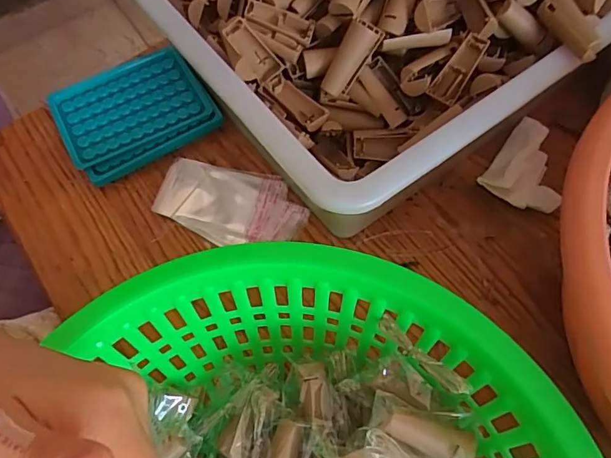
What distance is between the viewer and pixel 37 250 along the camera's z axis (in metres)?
0.416

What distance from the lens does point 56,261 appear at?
41.0 cm

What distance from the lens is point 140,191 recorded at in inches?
17.18

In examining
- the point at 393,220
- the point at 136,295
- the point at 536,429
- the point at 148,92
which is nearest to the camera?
the point at 536,429

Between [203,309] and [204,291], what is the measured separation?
0.020 m

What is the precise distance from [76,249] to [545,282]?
0.384m

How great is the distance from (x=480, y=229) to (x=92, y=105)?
14.62 inches

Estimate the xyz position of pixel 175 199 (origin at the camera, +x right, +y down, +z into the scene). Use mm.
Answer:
(-114, -26, 422)

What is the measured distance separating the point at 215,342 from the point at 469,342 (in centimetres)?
16.7

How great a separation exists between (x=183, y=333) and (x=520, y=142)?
12.25 inches

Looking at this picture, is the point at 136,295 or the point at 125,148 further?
the point at 125,148

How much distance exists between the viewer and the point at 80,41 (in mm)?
1274

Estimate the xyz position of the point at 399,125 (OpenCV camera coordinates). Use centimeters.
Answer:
(6.7, -7.4, 35.0)

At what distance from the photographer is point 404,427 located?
0.260m

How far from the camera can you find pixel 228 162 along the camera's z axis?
17.69 inches

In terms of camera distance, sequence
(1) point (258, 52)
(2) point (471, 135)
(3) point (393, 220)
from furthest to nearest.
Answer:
(3) point (393, 220)
(1) point (258, 52)
(2) point (471, 135)

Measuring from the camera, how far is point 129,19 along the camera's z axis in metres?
1.247

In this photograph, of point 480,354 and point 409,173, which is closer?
point 480,354

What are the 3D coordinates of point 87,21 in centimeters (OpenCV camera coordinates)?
(-57.8, -54.8, 128.7)

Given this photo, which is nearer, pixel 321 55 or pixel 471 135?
pixel 471 135

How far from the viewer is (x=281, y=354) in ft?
1.144

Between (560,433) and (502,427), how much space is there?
3.7 cm

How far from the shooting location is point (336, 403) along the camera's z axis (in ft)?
1.014
